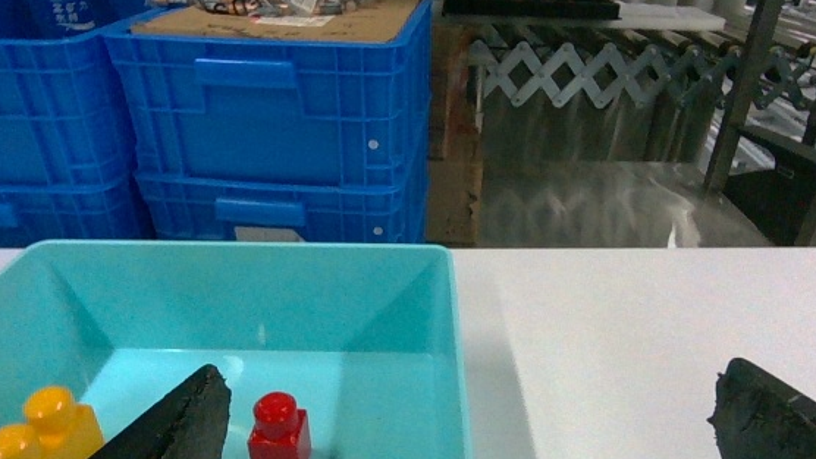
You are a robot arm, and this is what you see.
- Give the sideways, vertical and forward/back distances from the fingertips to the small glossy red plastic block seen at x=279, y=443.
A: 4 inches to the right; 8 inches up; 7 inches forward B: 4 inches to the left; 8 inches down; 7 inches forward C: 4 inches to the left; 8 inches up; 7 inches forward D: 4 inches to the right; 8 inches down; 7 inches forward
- B
